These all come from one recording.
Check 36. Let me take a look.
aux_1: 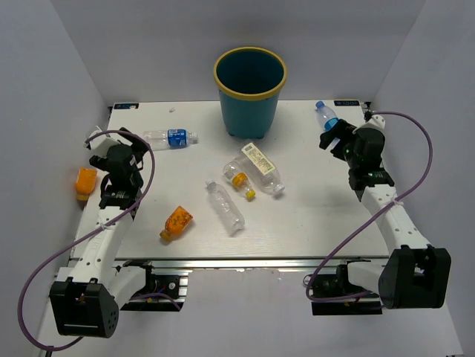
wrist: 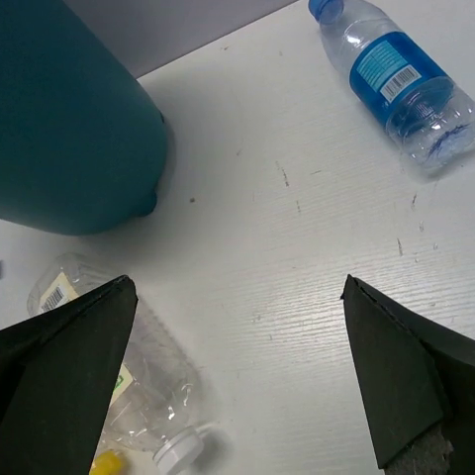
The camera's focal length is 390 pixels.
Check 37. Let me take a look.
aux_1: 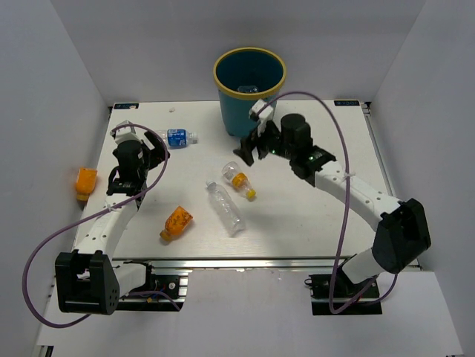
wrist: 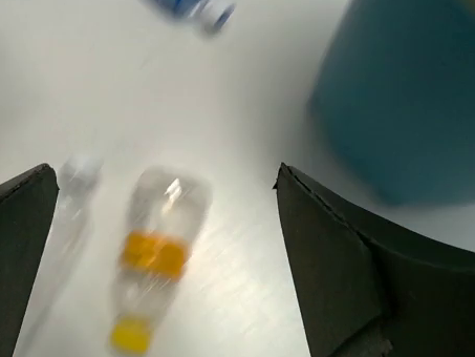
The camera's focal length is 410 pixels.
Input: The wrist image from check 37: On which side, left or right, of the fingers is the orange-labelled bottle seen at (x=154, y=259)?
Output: left
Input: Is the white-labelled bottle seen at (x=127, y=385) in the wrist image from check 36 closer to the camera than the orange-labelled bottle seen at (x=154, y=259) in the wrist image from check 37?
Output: no
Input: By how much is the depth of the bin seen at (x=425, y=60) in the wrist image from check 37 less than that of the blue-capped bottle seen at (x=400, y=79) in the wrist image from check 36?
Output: 73 mm
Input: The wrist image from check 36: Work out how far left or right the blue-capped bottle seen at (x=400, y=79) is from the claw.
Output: 121 mm right
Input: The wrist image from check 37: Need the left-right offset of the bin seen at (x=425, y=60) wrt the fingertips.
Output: 146 mm right
